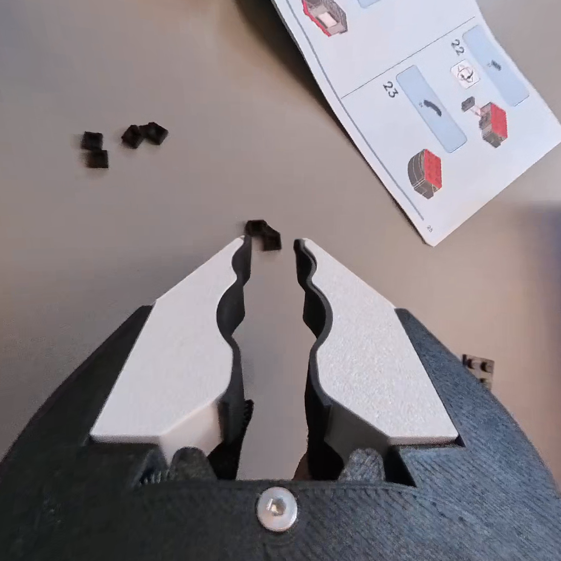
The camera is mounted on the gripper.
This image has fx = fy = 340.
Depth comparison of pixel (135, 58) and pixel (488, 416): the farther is pixel (135, 58).
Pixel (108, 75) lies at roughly 16.9cm from the camera.
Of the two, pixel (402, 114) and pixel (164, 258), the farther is pixel (402, 114).
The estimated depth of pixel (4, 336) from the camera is 14.8cm.
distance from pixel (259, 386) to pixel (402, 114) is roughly 17.1cm
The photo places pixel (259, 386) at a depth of 16.7cm.
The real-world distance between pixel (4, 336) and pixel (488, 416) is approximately 18.0cm.
